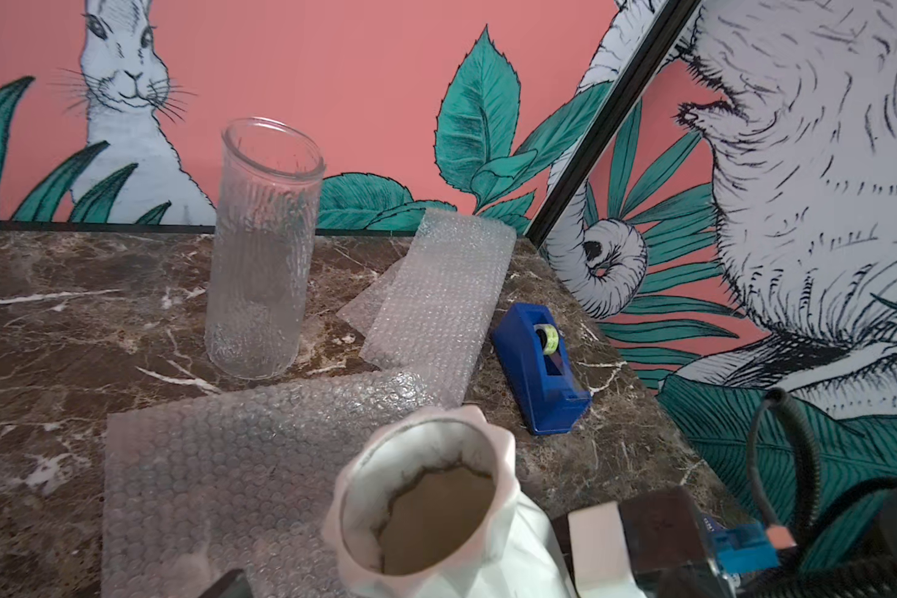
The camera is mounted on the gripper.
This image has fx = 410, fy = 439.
<question>I'm curious how wide the blue tape dispenser is. Report lengths in millimetres. Digits only.</question>
<answer>77</answer>
<question>How far apart, point to point, are the blue tape dispenser near x=529, y=345 and the bubble wrap sheet near x=427, y=335 (millimetres)? Digits only.</question>
<answer>126</answer>
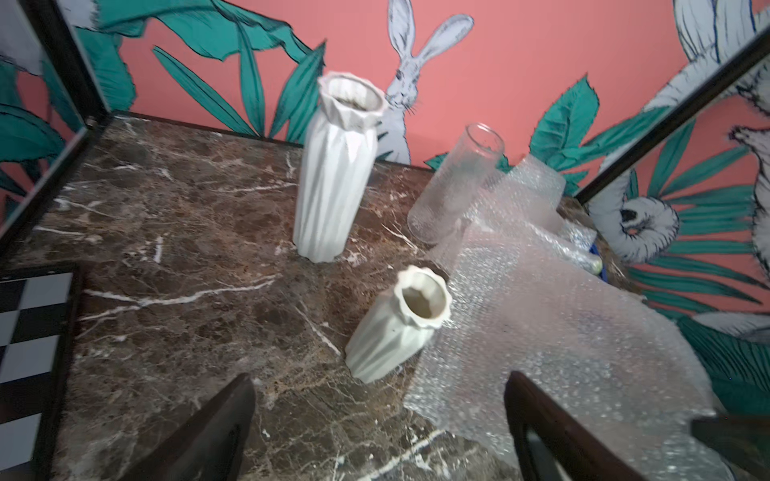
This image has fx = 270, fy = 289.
<question>I'm curious how wide the short white ribbed vase near x=407, y=313 is. Report lengths in millimetres. Digits only.</question>
<answer>54</answer>
<question>How far apart, point to point, are the short white ribbed vase near x=407, y=313 and the tall white ribbed vase near x=341, y=139 (millimetres)? Digits only.</question>
<answer>165</answer>
